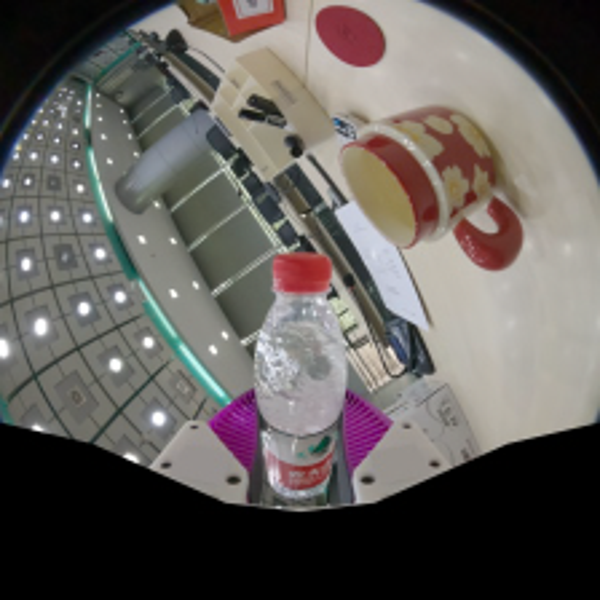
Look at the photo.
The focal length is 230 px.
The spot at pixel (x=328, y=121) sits 10.2 in from the camera.
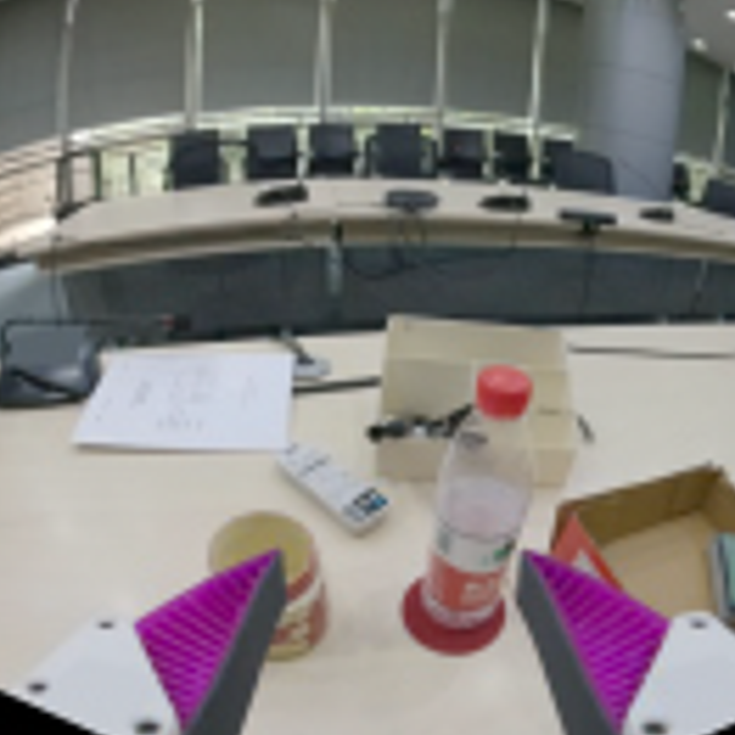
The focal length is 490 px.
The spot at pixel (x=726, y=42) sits 145.4 in from the camera.
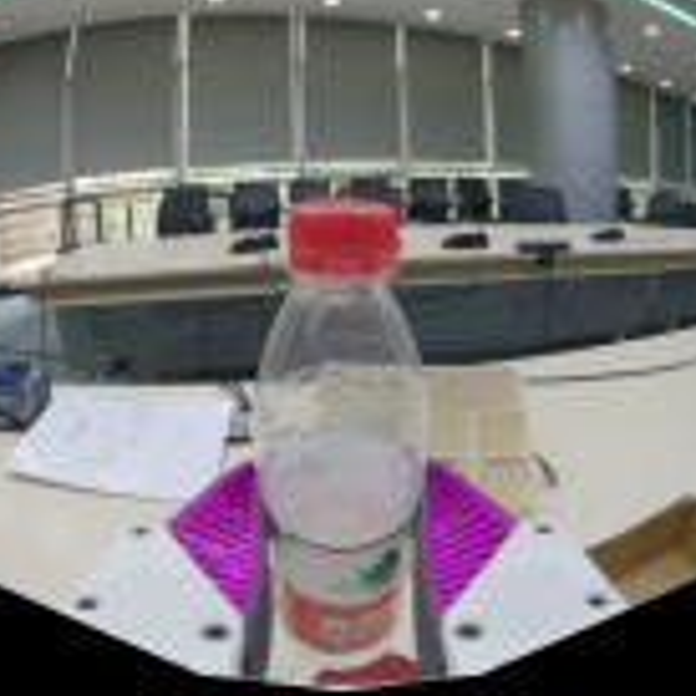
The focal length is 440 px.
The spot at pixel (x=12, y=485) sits 16.3 in from the camera.
